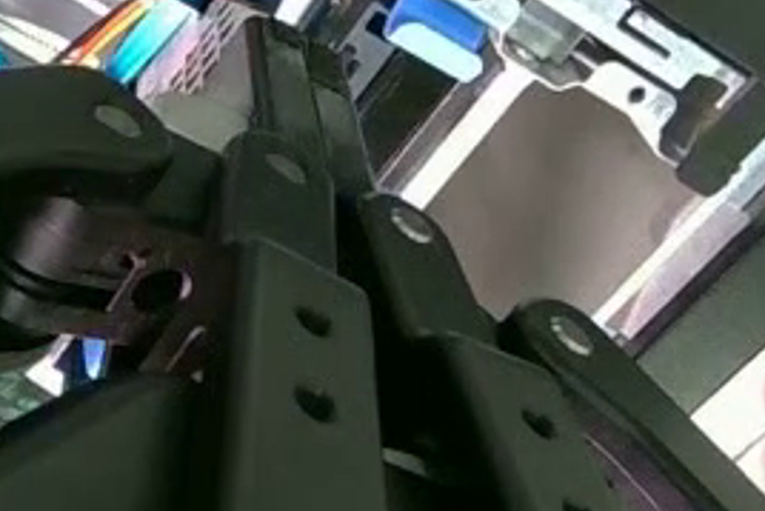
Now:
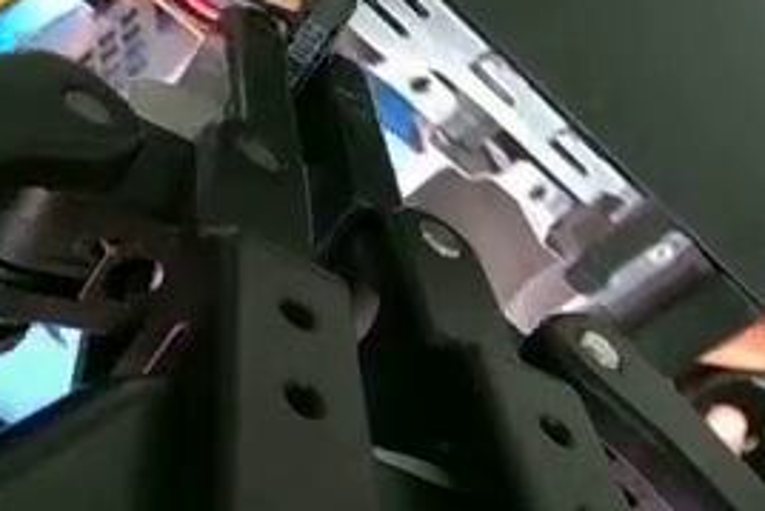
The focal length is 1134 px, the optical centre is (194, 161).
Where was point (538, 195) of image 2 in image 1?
[637, 97]
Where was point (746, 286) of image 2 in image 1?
out of view
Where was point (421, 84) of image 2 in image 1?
out of view
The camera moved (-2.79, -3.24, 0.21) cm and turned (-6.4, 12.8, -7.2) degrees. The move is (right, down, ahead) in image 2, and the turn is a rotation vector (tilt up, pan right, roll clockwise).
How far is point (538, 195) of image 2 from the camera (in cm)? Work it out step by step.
Same point in image 1: (637, 97)
Lens distortion: small
Corrected for the turn = (637, 97) rotated by (6.4, -12.8, 7.2) degrees = (379, 14)
Disparity in y = 14 - 195 = -181 px
Pixels from centre = 14 - 161 = -147 px
Depth = (focal length · move down - pixels from centre · move ahead) / disparity = (1134 · (-3.24) - (-147) · 0.21) / (-181) = (-3674.16 - (-30.87)) / (-181) = -3643.29 / (-181) = 20.1 cm
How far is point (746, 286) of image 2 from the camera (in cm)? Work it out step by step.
Same point in image 1: out of view, so can't triangulate
Depth by eye ≈ 20.3 cm
